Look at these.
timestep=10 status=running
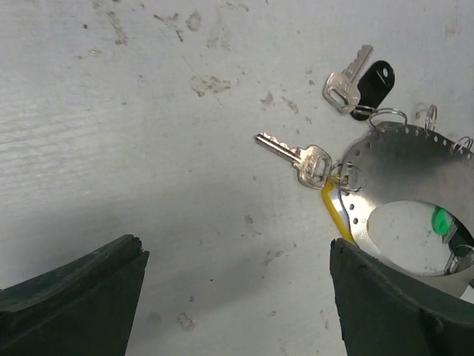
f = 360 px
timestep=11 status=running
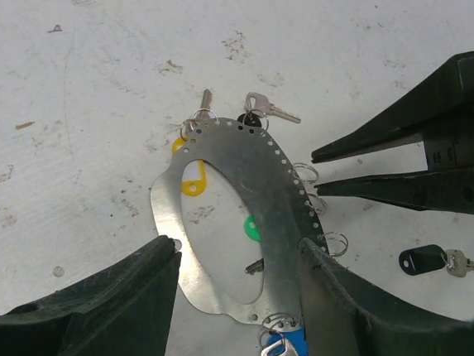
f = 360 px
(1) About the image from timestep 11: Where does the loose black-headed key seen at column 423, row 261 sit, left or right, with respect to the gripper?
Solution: right
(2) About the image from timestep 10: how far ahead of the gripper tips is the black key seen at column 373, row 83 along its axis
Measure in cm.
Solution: 12.9cm
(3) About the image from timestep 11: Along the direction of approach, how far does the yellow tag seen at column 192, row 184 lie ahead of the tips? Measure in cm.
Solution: 10.2cm
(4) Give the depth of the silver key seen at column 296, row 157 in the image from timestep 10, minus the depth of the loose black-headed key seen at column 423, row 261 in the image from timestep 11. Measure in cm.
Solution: -9.5cm
